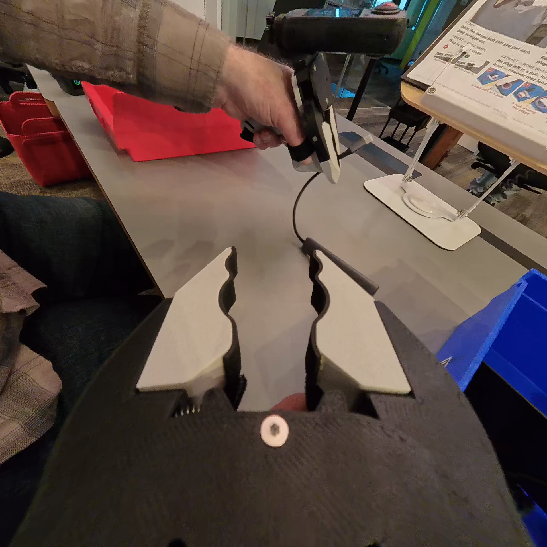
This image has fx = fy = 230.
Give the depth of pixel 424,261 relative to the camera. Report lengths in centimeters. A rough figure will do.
39cm
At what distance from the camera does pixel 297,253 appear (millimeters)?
339mm
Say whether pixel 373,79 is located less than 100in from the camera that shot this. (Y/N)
N
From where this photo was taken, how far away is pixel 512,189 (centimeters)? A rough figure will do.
190cm
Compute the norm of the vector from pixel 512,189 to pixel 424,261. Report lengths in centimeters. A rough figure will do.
239cm
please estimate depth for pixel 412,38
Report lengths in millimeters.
4397mm
